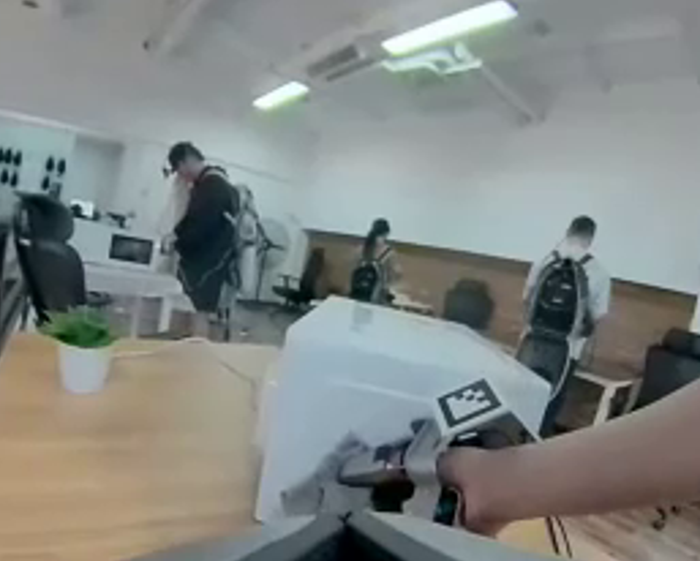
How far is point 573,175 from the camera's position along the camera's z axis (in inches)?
133.56

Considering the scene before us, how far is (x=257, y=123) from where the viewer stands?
20.103 ft

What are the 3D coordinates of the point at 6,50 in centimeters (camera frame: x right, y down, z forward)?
(-446.7, -309.9, 410.8)

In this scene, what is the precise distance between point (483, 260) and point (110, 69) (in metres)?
5.570

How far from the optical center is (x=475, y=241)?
4074 mm

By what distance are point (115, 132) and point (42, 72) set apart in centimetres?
133.4

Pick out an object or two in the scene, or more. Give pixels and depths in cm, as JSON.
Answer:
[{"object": "microwave", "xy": [352, 393], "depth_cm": 44.2}]

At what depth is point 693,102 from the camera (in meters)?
2.640

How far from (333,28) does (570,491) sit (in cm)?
468.7

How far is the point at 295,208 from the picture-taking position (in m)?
6.591

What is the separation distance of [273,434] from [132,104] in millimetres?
6373

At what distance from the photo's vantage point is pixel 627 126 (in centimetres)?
305.1

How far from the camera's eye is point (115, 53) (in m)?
4.994

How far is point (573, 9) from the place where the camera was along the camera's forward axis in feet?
8.457

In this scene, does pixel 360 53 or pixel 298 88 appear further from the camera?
pixel 298 88

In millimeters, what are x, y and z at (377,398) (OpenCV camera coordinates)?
(30, 130, 440)

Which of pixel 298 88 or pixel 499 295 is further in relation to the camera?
pixel 298 88

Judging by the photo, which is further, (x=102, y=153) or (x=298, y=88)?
(x=102, y=153)
